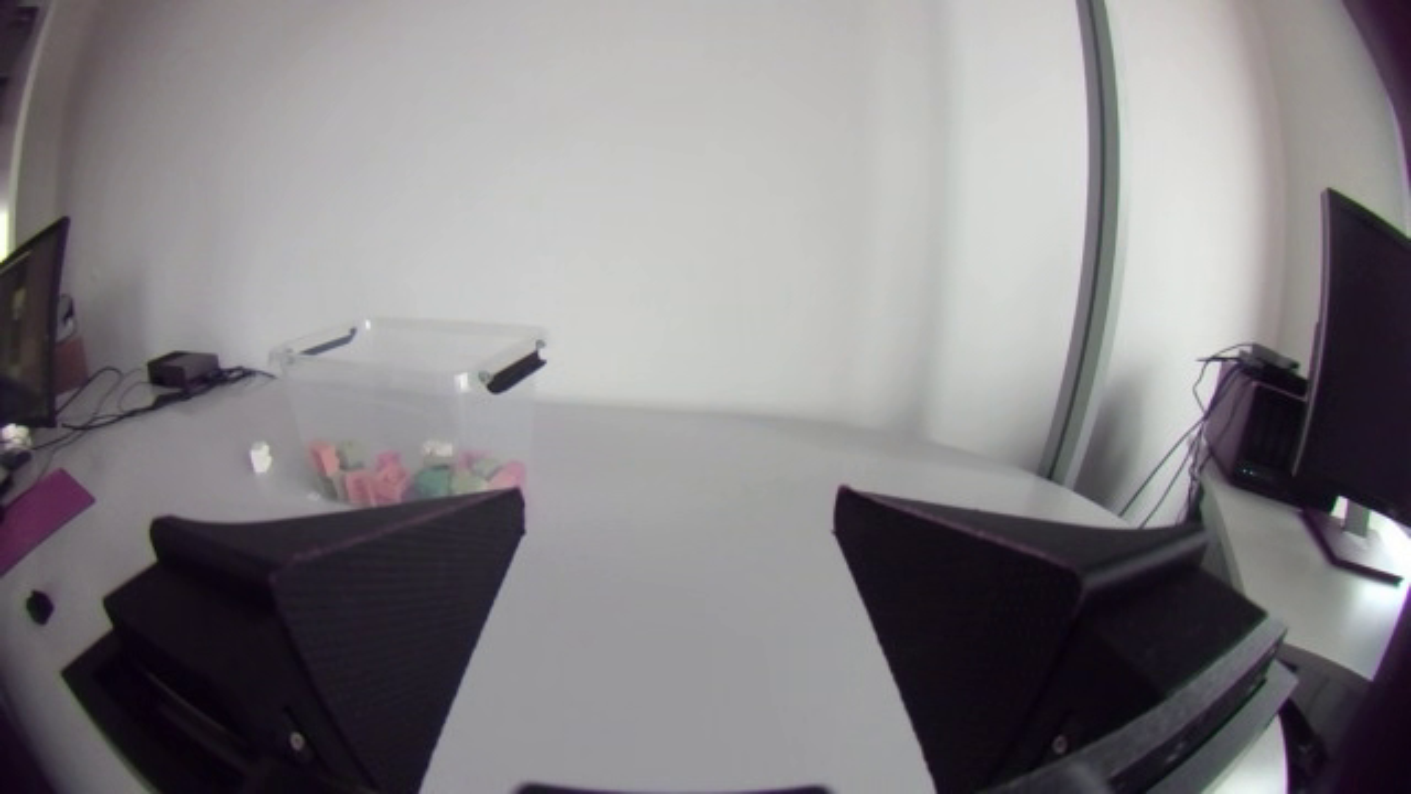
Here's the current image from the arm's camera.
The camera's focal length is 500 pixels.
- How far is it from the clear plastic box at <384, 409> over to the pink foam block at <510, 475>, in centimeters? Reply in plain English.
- Straight-line distance, the clear plastic box at <384, 409> to the pink foam block at <510, 475>: 15.9 cm.
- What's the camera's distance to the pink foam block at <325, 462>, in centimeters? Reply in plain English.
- Judging by eye, the pink foam block at <325, 462> is 43.6 cm from the camera.
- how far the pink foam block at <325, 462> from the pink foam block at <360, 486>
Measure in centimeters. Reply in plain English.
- The estimated distance from the pink foam block at <360, 486> to the pink foam block at <325, 462> is 5.4 cm.
